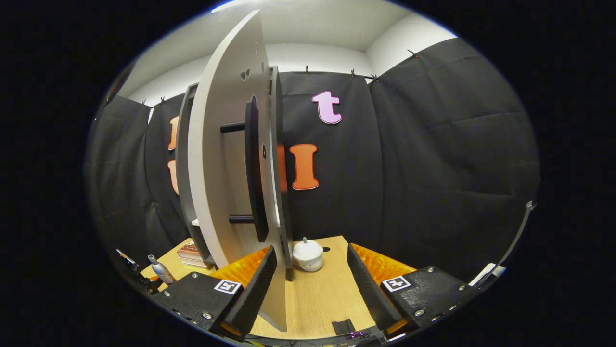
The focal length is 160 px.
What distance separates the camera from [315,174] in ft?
2.796

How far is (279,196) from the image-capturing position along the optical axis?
1.368 feet

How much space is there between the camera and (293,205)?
0.847 metres

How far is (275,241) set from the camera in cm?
35.6

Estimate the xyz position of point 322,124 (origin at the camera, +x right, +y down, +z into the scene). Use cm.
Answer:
(7.7, -34.8, 85.0)

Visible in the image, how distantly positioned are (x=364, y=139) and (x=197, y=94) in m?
0.928

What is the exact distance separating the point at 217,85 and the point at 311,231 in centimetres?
90.3

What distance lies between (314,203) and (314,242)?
32.5 centimetres

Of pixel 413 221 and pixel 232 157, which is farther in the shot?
pixel 413 221

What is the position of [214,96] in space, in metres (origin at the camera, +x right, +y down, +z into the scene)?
(-0.075, -0.072, 0.088)

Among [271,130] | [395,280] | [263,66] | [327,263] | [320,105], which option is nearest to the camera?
[395,280]

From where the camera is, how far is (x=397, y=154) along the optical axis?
796 mm

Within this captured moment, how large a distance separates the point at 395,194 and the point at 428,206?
24.6 centimetres

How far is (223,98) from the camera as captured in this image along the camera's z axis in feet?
0.341

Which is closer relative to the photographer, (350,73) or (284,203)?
(284,203)

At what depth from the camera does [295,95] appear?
82.9 centimetres

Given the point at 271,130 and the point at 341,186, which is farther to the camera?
the point at 341,186

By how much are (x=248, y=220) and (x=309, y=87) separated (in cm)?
100.8

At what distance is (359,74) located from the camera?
3.150 ft

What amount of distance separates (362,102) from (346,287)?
3.788ft

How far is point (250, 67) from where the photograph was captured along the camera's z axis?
171 millimetres

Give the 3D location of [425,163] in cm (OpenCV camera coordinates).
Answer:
(59.2, -8.2, 62.2)

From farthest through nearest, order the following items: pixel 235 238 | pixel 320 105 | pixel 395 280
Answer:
pixel 320 105, pixel 235 238, pixel 395 280
